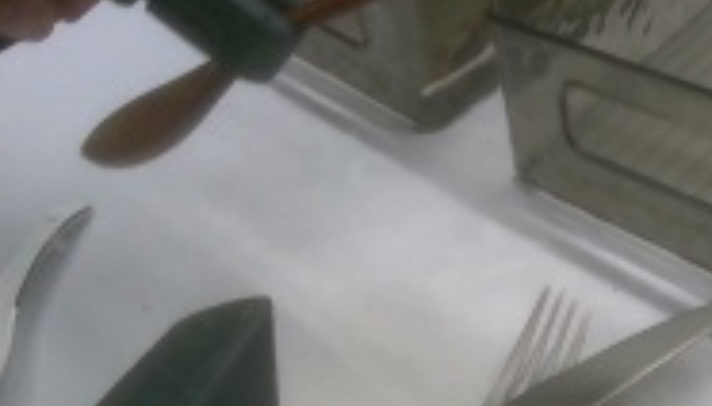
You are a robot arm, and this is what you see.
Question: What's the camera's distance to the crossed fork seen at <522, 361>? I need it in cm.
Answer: 27.3 centimetres from the camera.

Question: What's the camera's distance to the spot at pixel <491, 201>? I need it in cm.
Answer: 33.5 centimetres from the camera.

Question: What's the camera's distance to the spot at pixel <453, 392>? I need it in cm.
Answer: 27.1 centimetres from the camera.

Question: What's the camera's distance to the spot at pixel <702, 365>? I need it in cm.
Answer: 25.3 centimetres from the camera.

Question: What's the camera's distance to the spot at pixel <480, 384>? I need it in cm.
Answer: 27.1 centimetres from the camera.

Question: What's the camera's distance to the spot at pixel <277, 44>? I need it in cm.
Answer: 24.7 centimetres from the camera.

